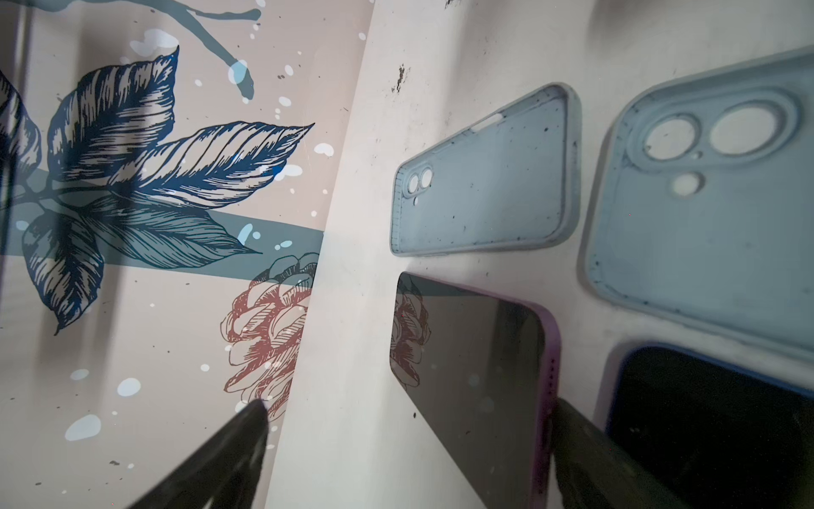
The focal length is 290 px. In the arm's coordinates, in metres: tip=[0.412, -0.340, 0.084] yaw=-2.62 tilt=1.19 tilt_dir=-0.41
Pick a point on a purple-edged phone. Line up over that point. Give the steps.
Purple-edged phone: pixel (476, 374)
Going straight down, the gripper lands at: (516, 399)
Offset right in the picture ≈ -0.025 m
Offset up in the picture ≈ 0.009 m
Picture right, in the arm's axes = (cos(yaw), sin(yaw)) = (cos(-2.62), sin(-2.62)) = (-0.867, -0.498)
Picture up, in the arm's axes = (-sin(yaw), cos(yaw)) = (0.498, -0.867)
Move = offset right × picture right + offset up × picture up = -0.025 × (-0.867, -0.498) + 0.009 × (0.498, -0.867) = (0.026, 0.005) m
New position = tip + move = (0.412, -0.340) + (0.026, 0.005) = (0.438, -0.335) m
Length of the move = √(0.026² + 0.005²) = 0.026 m
Already lined up (within 0.02 m)? 0.026 ≥ 0.02, so no
